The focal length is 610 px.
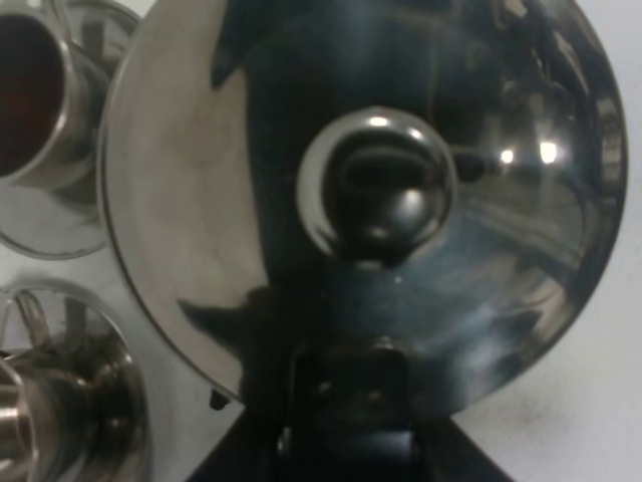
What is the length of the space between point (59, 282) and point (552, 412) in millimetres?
184

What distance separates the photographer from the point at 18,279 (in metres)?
0.244

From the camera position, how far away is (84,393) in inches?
8.22

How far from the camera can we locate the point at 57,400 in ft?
0.639

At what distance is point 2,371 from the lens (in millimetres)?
193

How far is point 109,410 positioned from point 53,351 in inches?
1.29

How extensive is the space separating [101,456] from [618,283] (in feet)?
0.585

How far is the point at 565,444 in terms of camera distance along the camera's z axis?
0.185 metres

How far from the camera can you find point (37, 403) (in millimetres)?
187

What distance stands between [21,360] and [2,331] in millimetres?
47

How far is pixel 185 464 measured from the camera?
0.705ft

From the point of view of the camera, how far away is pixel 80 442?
0.201 m

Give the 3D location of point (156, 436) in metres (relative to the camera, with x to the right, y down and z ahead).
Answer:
(-0.060, 0.068, 0.217)

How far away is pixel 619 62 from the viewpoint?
0.620ft

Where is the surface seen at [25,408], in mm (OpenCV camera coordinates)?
(-91, 50, 186)

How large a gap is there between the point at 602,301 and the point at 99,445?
0.563ft

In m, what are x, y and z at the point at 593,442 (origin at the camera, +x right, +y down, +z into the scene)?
(0.080, 0.059, 0.184)

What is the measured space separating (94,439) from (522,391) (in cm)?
14.2
